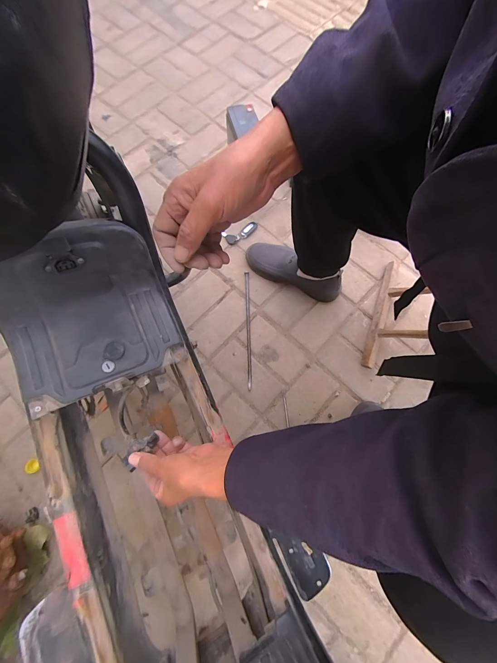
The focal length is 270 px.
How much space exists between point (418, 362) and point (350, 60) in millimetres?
328

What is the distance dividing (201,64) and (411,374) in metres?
1.389

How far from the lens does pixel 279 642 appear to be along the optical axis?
32.2 centimetres

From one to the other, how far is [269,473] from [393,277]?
0.710 metres

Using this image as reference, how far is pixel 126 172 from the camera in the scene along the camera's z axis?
37.3 cm

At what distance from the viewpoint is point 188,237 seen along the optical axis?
25.1 centimetres

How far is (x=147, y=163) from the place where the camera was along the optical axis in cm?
91.9

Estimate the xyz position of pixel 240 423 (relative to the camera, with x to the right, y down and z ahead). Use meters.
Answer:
(-0.020, 0.238, 0.692)

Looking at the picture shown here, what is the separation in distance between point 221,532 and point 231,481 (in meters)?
0.328

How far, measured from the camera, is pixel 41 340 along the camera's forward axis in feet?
1.304

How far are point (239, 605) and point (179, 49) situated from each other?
5.803 feet

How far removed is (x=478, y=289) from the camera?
0.482 ft

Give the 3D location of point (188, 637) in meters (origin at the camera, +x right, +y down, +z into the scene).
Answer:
(-0.094, 0.484, 0.425)

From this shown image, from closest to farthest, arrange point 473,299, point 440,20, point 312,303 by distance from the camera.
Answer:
point 473,299, point 440,20, point 312,303

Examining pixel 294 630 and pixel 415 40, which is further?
pixel 294 630

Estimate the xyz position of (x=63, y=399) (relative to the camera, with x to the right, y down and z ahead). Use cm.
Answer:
(-26.1, 9.6, 37.9)

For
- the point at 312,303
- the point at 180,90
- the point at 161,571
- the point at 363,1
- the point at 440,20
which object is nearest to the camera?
the point at 440,20

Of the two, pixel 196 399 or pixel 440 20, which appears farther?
pixel 196 399

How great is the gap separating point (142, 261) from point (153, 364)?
16.5 centimetres

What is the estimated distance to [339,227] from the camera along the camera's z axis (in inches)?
18.96

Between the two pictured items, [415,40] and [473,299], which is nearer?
[473,299]

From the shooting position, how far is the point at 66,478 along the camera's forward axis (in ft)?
1.239

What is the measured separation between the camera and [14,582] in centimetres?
47.8
